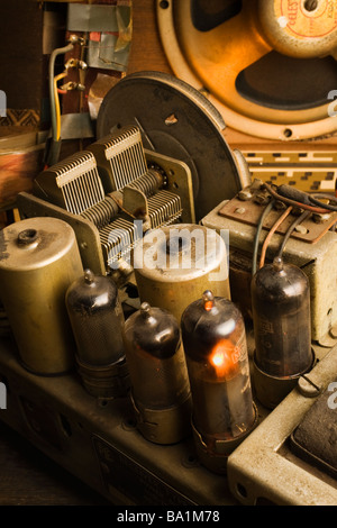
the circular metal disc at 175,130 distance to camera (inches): 15.8
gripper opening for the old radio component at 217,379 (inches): 0.8
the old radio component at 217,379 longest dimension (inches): 2.3
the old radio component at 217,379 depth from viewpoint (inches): 11.7
